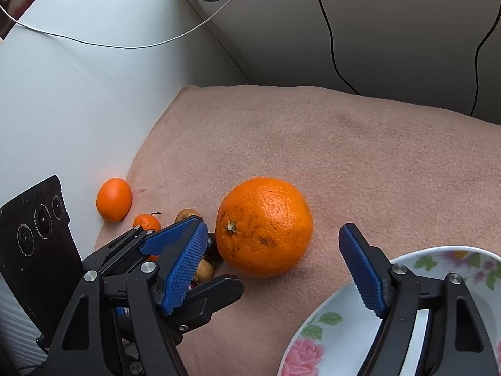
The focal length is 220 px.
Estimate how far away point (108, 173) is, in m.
0.307
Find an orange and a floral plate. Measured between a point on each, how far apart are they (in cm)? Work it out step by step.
Orange: pixel (264, 225), depth ≈ 12.4 cm
Floral plate: pixel (332, 334), depth ≈ 10.0 cm
Gap in the image plane ≈ 8.1 cm
Depth gap = 12.4 - 10.0 = 2.4 cm
Total distance = √(gap in the image plane² + depth gap²) = √(8.1² + 2.4²) = 8.4 cm
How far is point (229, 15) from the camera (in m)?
0.330
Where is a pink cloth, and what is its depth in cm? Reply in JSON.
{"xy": [421, 177], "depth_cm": 13.8}
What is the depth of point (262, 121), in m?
0.240
